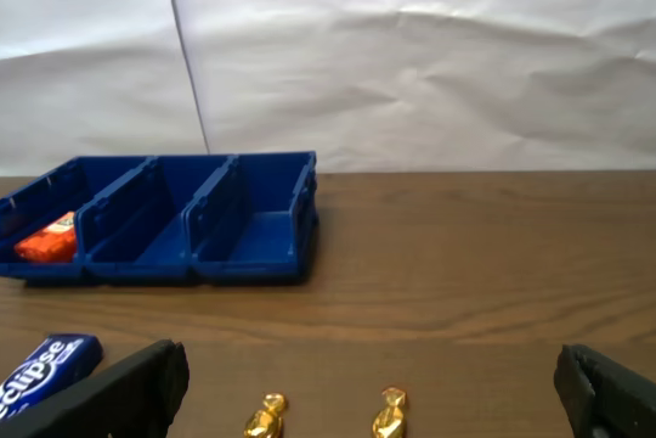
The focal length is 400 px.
Where does the orange candy at x=46, y=247 sit laterally compared with the fingertips in millimetres?
Answer:
325 mm to the left
Where does the gold candy at x=392, y=421 sit laterally compared with the fingertips in millimetres?
Answer:
9 mm to the right
Where does the blue pack at x=63, y=360 sit laterally compared with the fingertips in millimetres?
Answer:
225 mm to the left
Where does the blue tray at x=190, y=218 sit laterally compared with the fingertips in millimetres?
Answer:
173 mm to the left
If I'm looking through this camera, how far away is the orange candy at x=46, y=247 in millimetres?
Answer:
384 mm
